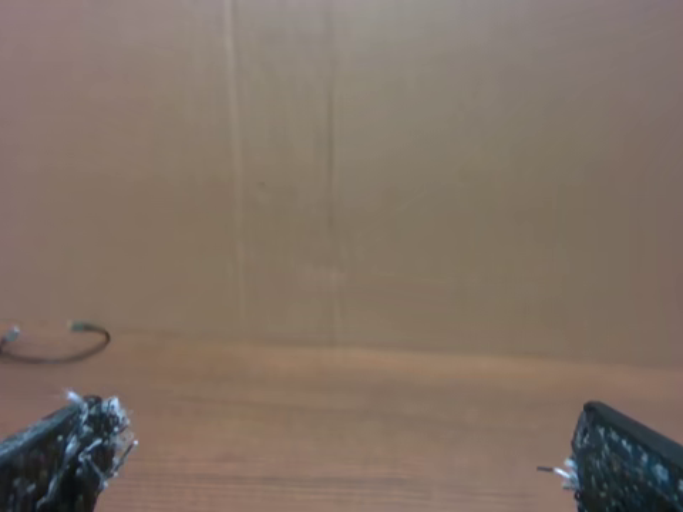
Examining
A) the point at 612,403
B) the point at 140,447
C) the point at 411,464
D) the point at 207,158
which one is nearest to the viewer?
the point at 411,464

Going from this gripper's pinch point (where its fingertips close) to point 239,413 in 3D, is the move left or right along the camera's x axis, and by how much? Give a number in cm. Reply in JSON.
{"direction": "left", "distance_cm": 11.5}

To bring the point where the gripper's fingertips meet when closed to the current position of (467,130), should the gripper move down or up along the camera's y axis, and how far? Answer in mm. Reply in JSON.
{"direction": "up", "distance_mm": 192}

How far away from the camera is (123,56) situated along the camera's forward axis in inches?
25.70

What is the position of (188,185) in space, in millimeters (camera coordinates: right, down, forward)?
(-223, -103, 678)

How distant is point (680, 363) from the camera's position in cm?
57.7

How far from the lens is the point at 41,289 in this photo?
785mm

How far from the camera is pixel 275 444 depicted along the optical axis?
46.3cm

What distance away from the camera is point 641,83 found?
0.52m

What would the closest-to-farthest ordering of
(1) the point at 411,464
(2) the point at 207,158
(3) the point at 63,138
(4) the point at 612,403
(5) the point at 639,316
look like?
(1) the point at 411,464 → (4) the point at 612,403 → (5) the point at 639,316 → (2) the point at 207,158 → (3) the point at 63,138

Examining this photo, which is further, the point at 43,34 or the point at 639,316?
the point at 43,34

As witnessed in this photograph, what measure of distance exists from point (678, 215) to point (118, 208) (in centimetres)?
76.6

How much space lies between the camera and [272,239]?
0.67 meters

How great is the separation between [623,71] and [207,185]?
1.809 ft

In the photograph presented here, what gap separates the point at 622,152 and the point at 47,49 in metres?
0.80

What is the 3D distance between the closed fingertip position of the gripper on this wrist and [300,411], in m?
0.45

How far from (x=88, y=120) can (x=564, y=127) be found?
2.167 feet

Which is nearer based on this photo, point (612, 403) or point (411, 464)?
point (411, 464)

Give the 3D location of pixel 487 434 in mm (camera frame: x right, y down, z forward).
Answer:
(148, 181, 463)

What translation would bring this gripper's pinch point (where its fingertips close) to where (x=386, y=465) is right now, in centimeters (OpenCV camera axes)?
(4.0, 16.0, 33.1)

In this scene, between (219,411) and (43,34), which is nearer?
(219,411)

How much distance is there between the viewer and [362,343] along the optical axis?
675 mm

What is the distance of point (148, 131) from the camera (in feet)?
2.20

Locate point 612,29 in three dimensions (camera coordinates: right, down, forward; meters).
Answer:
(0.306, -0.256, 0.508)

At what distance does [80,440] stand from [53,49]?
2.552ft

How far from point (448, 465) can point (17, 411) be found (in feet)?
1.60

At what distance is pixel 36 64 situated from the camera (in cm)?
68.7
